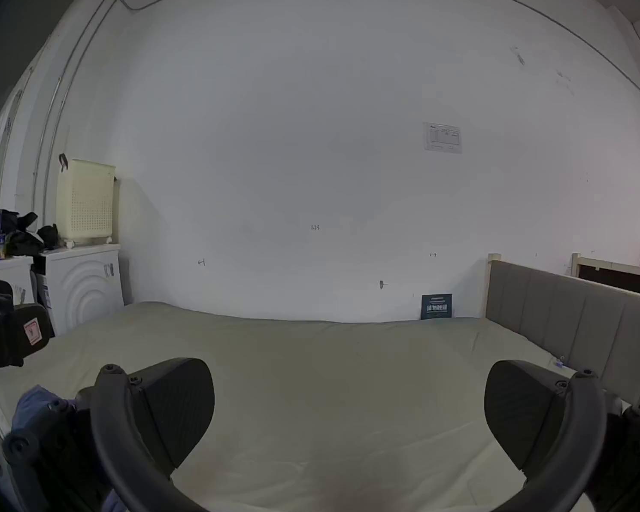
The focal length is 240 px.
need distance point (160, 136) to point (505, 303)
[A] 217.3 centimetres [B] 133.6 centimetres [C] 574.8 centimetres [D] 353.4 centimetres
Answer:
[A] 217.3 centimetres
Is point (368, 446) further away from the camera than point (145, 218)?
[A] No [B] Yes
Answer:
[A] No
Which is further off, point (447, 401) or point (160, 136)?
[A] point (447, 401) [B] point (160, 136)
Answer:
[B] point (160, 136)
